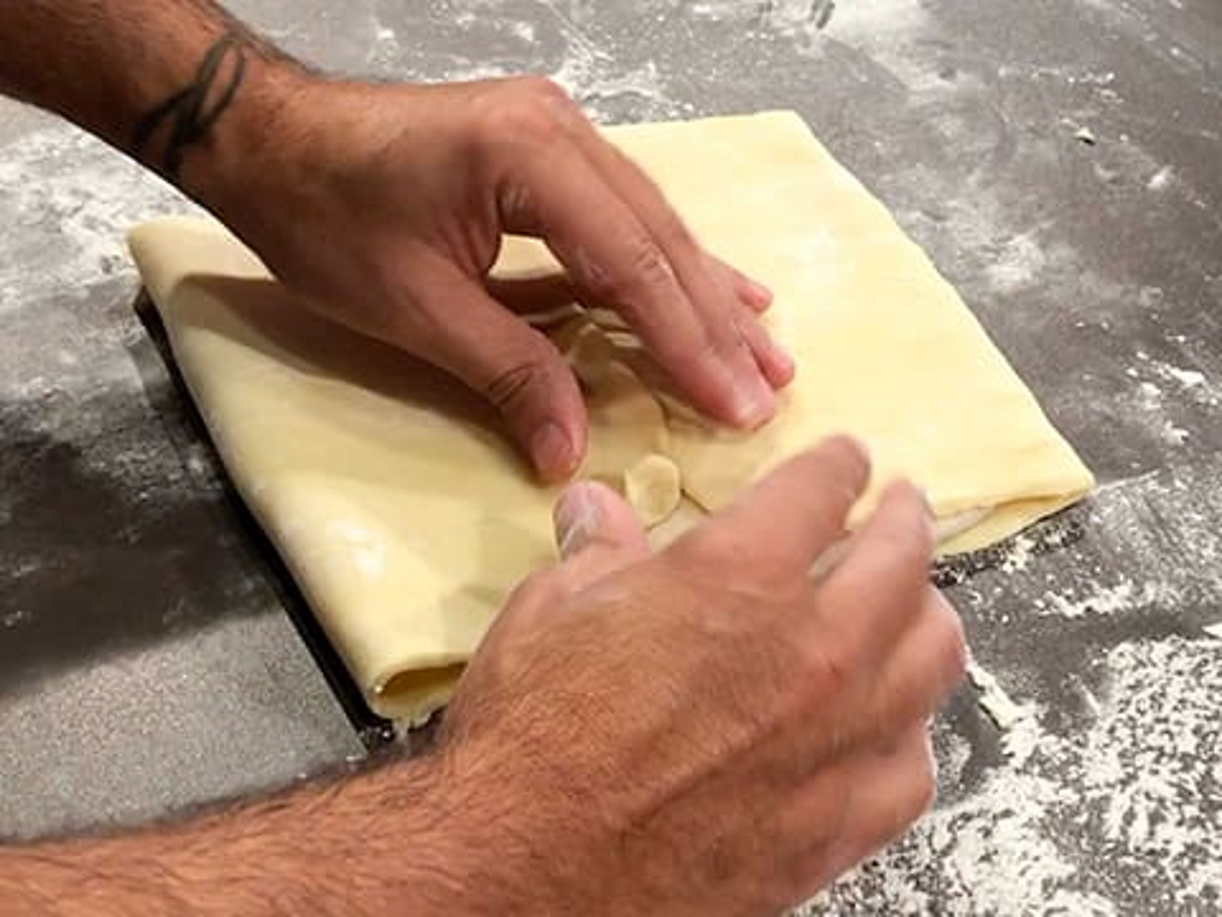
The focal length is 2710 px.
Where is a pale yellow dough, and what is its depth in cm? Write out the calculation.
Position in the image: (467, 495)
Edges: (222, 457), (986, 342)
Span in the image = √((986 − 222)² + (457 − 342)²) = 773 px
Actual span ≈ 24.0 cm
Distance = focal length × actual span ÷ span in the image = 2710 × 24.0 ÷ 773 = 84.1 cm
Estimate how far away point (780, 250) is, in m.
0.909
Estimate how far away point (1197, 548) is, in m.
0.857
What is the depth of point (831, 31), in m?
1.070
